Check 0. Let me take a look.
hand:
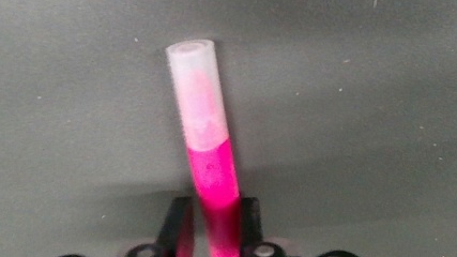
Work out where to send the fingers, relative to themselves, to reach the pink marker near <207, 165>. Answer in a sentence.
To land the fingertips on the pink marker near <207, 165>, translate the gripper 0.2 cm to the left, 3.4 cm up and 1.3 cm back.
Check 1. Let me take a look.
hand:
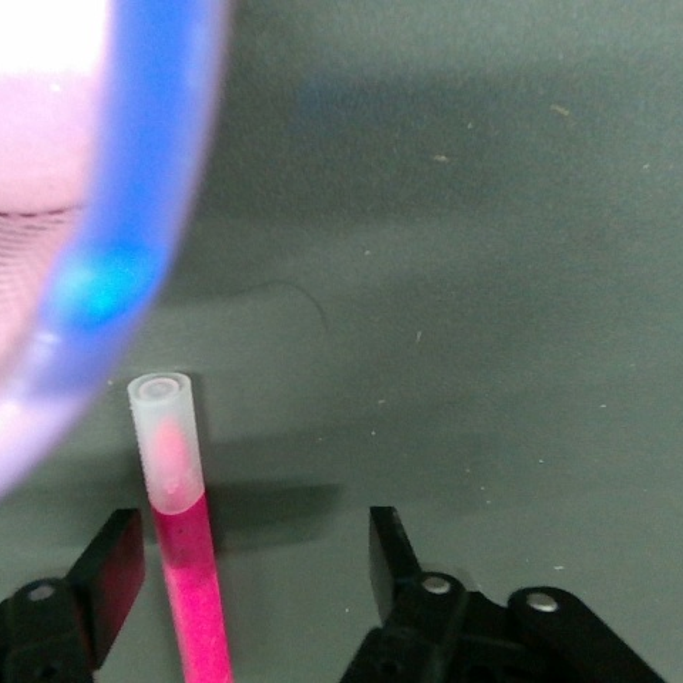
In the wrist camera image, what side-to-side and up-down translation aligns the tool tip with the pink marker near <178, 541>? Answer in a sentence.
The sideways and vertical offset from the gripper's axis to the pink marker near <178, 541> is 2.2 cm to the left and 0.8 cm up.
